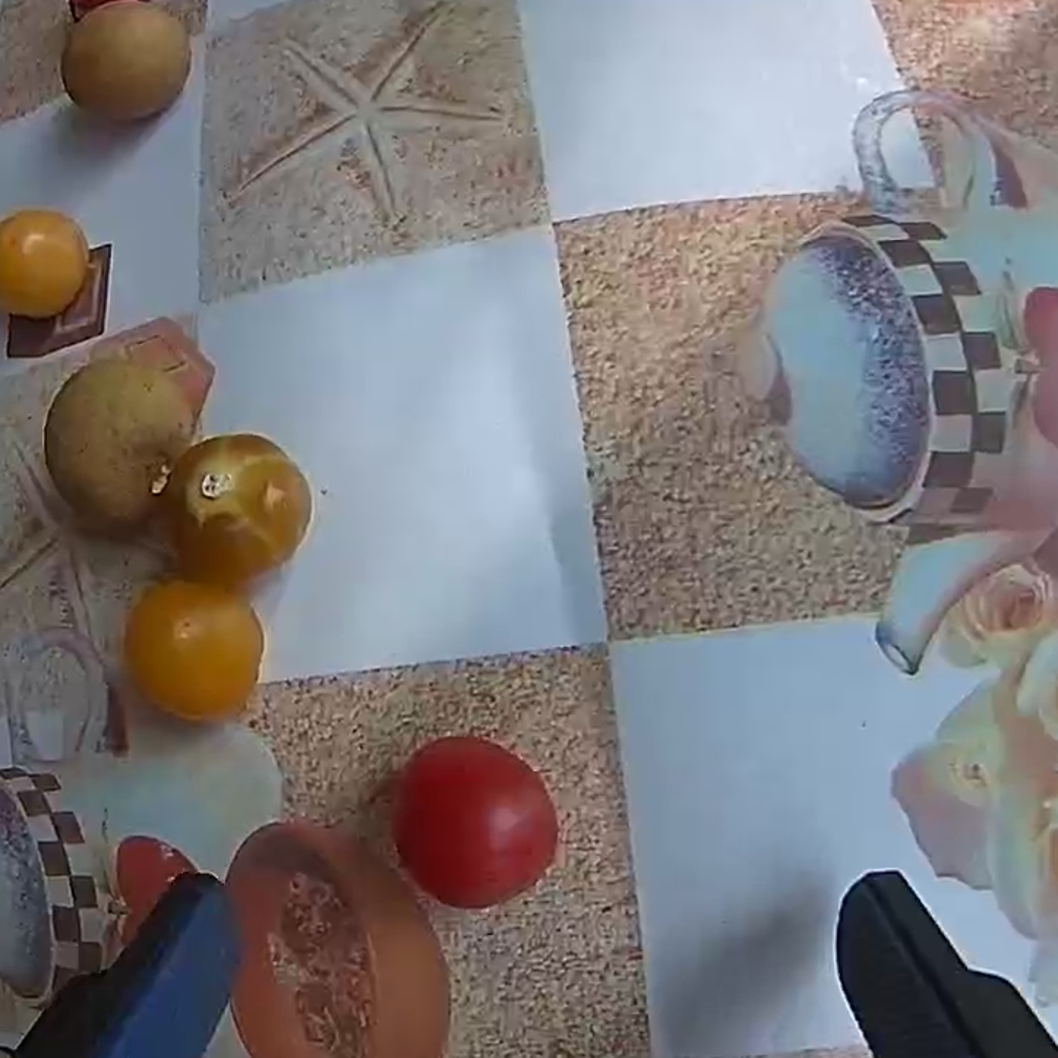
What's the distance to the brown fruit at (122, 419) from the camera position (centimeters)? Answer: 12.2 cm
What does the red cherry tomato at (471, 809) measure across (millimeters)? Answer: 22 mm
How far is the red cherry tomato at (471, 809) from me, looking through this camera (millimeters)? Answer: 116 mm
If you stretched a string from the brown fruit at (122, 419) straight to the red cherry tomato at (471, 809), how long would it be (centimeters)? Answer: 7.8 cm
